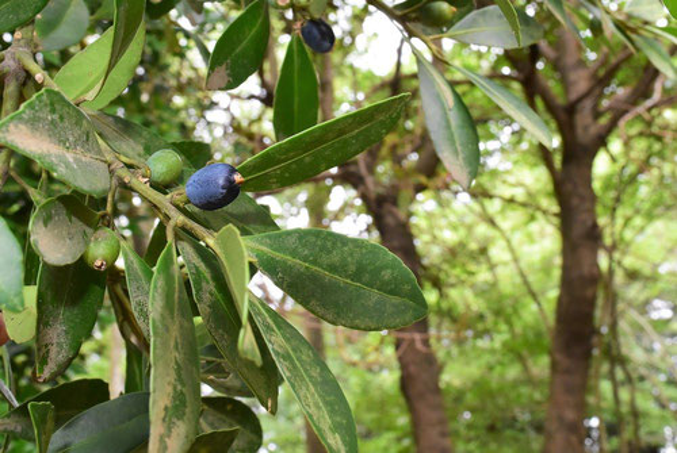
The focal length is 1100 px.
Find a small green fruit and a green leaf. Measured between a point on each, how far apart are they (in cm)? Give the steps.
Small green fruit: pixel (102, 249), depth ≈ 33.5 cm
Green leaf: pixel (340, 277), depth ≈ 34.7 cm
Offset in the image plane ≈ 7.4 cm
Depth offset = 34.7 - 33.5 = 1.2 cm
Distance = √(offset in the image plane² + depth offset²) = √(7.4² + 1.2²) = 7.5 cm
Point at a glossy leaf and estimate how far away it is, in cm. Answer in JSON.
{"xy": [226, 321], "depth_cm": 34.5}
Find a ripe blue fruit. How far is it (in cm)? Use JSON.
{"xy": [213, 187], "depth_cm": 32.9}
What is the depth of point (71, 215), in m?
0.327
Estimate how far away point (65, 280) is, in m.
0.368
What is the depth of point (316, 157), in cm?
34.4
